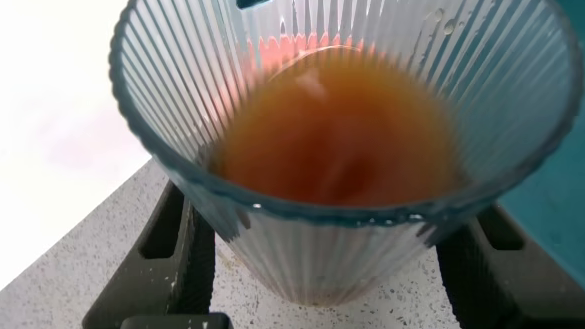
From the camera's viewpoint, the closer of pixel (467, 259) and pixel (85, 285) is pixel (467, 259).
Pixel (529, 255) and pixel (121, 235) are 16 inches apart.
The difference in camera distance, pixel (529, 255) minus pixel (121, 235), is -12 inches.
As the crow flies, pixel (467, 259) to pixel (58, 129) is 15 inches.
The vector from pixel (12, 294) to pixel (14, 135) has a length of 10 inches.
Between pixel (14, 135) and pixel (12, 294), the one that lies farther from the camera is pixel (12, 294).
